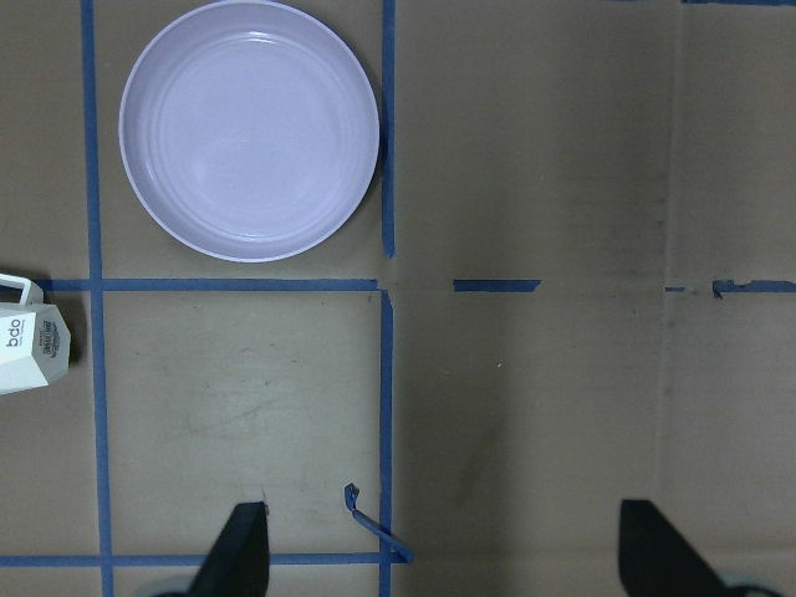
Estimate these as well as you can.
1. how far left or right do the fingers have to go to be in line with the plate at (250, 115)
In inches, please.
left 5 inches
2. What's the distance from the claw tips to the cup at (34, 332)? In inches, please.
approx. 15 inches
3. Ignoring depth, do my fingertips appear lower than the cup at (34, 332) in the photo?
yes
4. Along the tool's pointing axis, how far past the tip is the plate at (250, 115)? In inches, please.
approx. 13 inches
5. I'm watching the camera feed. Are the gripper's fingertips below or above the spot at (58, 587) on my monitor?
above
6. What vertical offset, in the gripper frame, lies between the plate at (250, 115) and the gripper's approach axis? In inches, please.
up 7 inches
